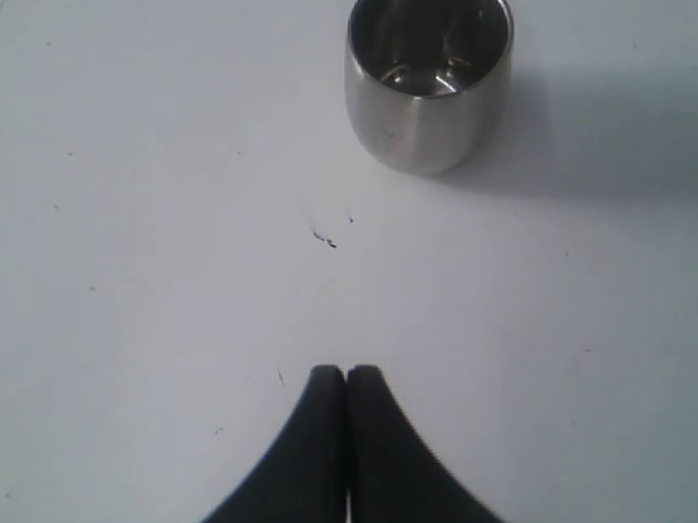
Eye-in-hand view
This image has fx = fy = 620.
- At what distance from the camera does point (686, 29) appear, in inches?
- 13.3 inches.
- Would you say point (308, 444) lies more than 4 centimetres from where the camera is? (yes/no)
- Yes.
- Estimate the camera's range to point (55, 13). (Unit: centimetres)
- 38.0 centimetres.
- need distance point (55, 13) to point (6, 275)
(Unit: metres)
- 0.174 metres.
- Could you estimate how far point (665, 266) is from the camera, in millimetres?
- 291 millimetres.
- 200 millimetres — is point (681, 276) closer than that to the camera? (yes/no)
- No.
